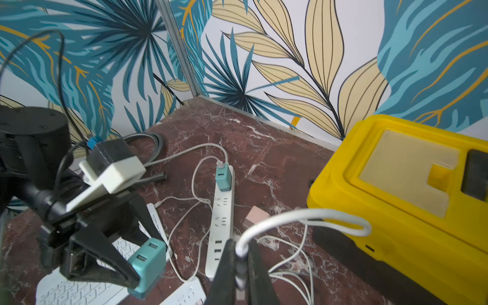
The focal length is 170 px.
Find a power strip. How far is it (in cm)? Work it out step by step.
Pixel: (222, 214)
Edge pixels: (211, 221), (233, 224)
Apparent span = sqrt((233 - 211)^2 + (224 - 221)^2) = 22 px
Physical span ≈ 4.5 cm
Distance = focal length * physical span / apparent span = 170 * 4.5 / 22 = 34.8 cm
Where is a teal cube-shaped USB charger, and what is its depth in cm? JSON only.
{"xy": [222, 173], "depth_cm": 36.6}
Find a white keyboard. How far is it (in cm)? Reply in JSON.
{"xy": [58, 291], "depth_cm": 33.2}
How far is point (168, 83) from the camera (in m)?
0.744
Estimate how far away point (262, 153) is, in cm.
48.0
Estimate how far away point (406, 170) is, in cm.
18.3
